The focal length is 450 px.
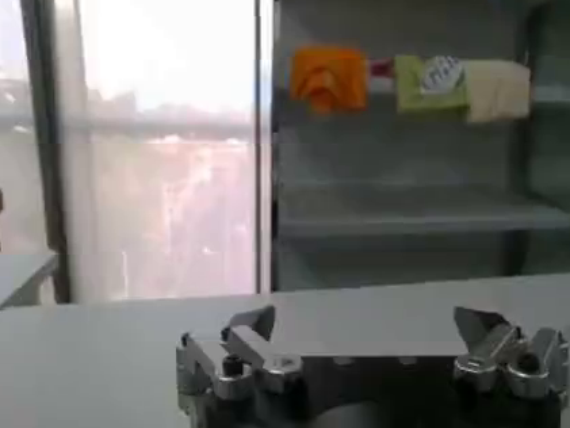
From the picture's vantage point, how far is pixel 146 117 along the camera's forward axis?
5.313 feet

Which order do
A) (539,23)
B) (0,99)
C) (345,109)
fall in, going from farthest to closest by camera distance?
(0,99)
(539,23)
(345,109)

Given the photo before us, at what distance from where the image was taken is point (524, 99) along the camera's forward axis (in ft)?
3.681

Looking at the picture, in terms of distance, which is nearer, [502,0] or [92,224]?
[502,0]

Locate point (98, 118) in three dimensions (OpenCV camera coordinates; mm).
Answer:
(-637, -331, 1619)

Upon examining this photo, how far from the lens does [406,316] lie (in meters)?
0.525

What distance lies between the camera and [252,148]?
1.636 m

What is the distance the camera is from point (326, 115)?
1.447 metres

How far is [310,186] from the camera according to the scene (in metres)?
1.498

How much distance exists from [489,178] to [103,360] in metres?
1.480

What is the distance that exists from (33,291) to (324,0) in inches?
46.29

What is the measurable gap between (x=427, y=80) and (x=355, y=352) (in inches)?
33.24

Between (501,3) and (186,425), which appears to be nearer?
(186,425)

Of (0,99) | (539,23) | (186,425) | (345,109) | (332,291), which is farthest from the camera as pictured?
(0,99)

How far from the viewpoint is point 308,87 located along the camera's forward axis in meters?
1.047

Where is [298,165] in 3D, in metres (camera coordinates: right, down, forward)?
(0.049, -0.160, 1.480)

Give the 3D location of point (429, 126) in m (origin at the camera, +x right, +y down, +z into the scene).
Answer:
(0.504, -0.304, 1.496)

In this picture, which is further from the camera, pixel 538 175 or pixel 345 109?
pixel 538 175

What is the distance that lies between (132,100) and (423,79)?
1017mm

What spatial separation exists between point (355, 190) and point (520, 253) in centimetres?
69.6

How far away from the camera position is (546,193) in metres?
1.460

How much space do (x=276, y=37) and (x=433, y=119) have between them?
774mm

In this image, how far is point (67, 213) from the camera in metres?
1.688
